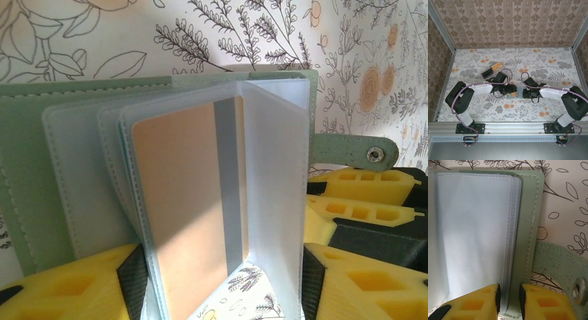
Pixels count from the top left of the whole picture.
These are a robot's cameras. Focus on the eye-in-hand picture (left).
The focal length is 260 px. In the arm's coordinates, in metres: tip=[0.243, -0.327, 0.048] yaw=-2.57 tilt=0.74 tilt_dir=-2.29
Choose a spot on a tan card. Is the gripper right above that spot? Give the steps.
Tan card: at (181, 212)
Where the gripper would land: (192, 236)
Error right in the picture ~ -0.005 m
Error up in the picture ~ 0.013 m
Picture right, in the arm's axes = (cos(yaw), sin(yaw)) = (cos(-2.57), sin(-2.57)) = (-0.841, -0.541)
Picture up, in the arm's axes = (-sin(yaw), cos(yaw)) = (0.541, -0.841)
Move = error right * picture right + error up * picture up = -0.005 * (-0.841, -0.541) + 0.013 * (0.541, -0.841) = (0.011, -0.008) m
Goal = tip + move = (0.243, -0.327) + (0.011, -0.008) = (0.254, -0.335) m
Length of the move = sqrt(0.011**2 + (-0.008)**2) = 0.014 m
Lined up (within 0.02 m)? 0.014 < 0.02, so yes
